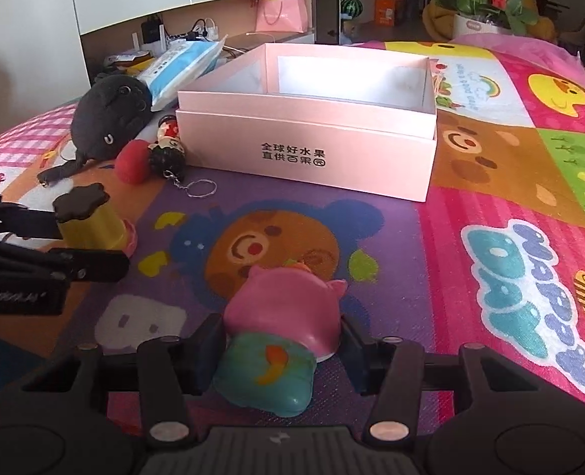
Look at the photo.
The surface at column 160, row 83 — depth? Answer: 30.4 cm
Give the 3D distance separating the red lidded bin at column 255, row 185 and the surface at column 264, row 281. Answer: red lidded bin not found
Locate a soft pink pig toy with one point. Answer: column 288, row 311
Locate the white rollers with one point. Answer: not visible
